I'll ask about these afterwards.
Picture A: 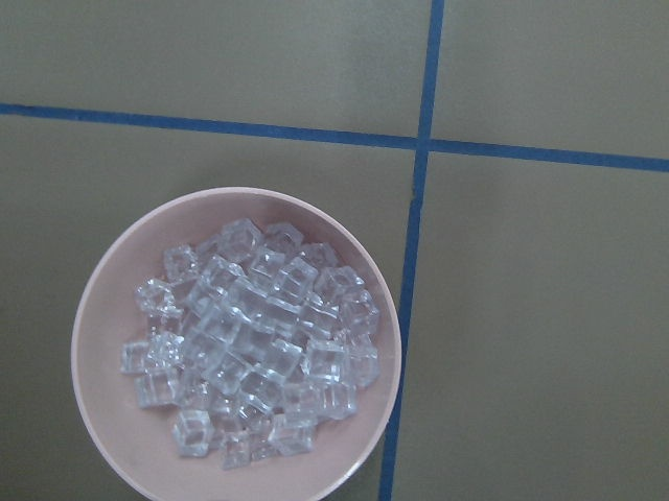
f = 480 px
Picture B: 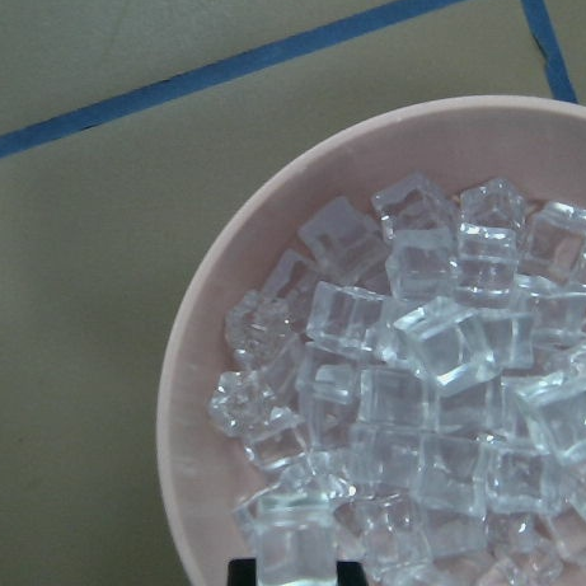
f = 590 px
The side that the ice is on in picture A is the left.
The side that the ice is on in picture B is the right.
